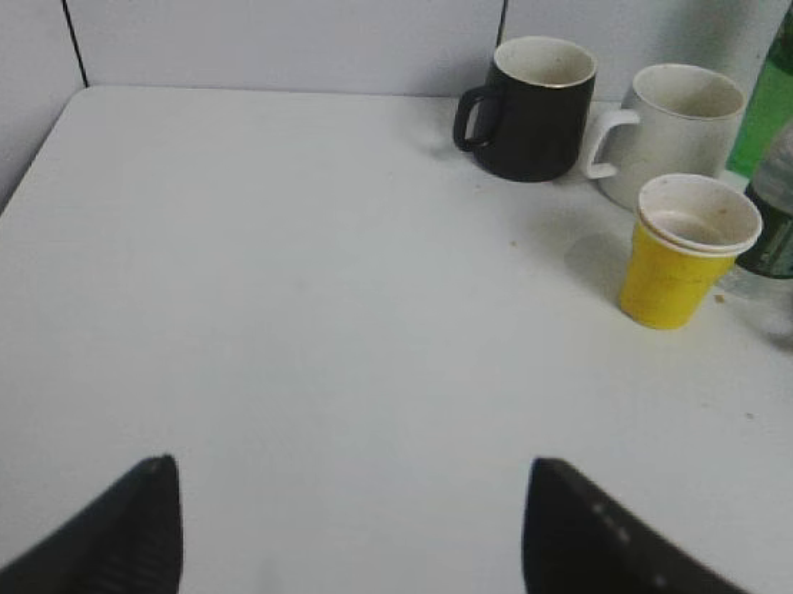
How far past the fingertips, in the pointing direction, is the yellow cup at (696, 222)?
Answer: Roughly 36.3 centimeters.
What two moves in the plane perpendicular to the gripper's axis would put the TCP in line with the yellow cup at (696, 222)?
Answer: Move the gripper 23.5 centimeters to the right and 3.6 centimeters down.
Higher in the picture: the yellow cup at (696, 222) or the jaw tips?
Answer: The yellow cup at (696, 222) is higher in the picture.
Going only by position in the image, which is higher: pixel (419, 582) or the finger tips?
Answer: In the image, the finger tips appear higher than pixel (419, 582).
